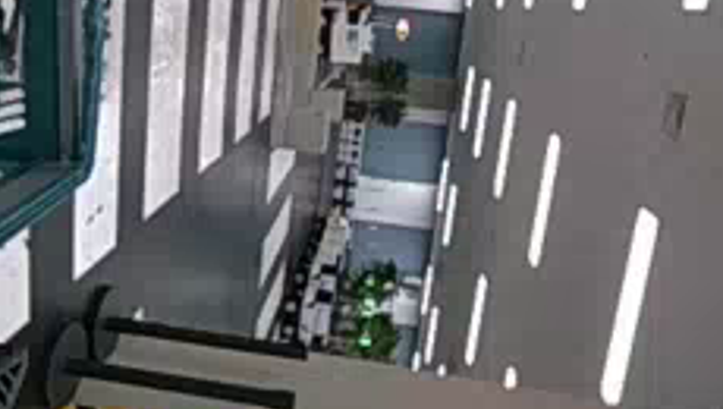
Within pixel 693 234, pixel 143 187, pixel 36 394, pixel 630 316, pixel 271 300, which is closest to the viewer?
pixel 36 394

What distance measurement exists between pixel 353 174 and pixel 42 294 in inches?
488.70

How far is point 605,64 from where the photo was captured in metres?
5.30

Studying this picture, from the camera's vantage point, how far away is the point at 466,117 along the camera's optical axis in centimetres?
1237.6

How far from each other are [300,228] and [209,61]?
22.706ft

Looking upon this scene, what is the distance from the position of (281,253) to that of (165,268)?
5.08m

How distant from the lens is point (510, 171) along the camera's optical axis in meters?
8.22

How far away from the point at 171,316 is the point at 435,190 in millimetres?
10960

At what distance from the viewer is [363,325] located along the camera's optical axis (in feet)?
35.35

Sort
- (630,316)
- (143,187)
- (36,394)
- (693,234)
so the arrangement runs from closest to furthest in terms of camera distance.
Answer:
(36,394)
(143,187)
(693,234)
(630,316)

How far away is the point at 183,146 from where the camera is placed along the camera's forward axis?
3.68m

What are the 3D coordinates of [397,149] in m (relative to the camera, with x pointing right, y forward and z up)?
(0.713, 14.530, 1.178)

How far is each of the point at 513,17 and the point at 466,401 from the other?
22.963ft

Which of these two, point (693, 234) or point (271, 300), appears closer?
point (693, 234)

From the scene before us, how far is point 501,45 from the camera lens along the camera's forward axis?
969.0 cm

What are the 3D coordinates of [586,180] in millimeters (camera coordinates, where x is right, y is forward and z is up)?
(1698, 5452, 193)

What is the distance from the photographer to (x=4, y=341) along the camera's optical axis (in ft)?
6.73

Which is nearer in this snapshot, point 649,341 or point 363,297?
point 649,341

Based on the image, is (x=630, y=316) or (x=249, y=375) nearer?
(x=249, y=375)

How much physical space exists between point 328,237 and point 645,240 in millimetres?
8128

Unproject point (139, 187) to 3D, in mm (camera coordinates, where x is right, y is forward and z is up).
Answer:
(-1034, 3083, 79)

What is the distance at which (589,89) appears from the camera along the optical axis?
219.55 inches

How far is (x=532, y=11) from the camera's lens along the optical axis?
26.325 ft
